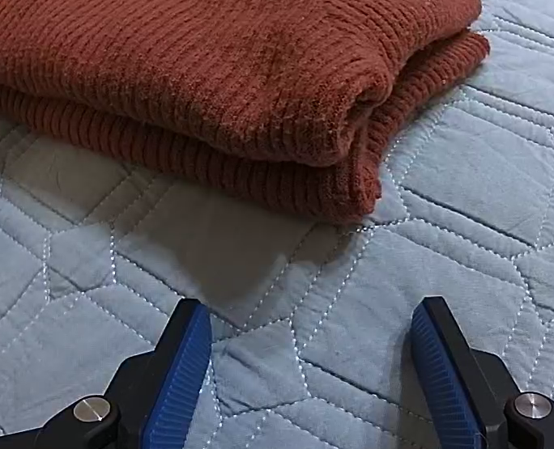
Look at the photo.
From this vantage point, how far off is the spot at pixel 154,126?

14.4 cm.

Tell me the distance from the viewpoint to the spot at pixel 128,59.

13.3 cm.

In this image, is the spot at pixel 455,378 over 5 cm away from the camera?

Yes.

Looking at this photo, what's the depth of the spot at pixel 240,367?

11.9 cm.

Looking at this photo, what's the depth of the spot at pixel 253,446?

10.7 cm.

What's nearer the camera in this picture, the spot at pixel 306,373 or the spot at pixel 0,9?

The spot at pixel 306,373.

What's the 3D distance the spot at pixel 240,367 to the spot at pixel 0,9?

15.5 cm.

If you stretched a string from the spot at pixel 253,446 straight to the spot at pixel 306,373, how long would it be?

2.2 cm.

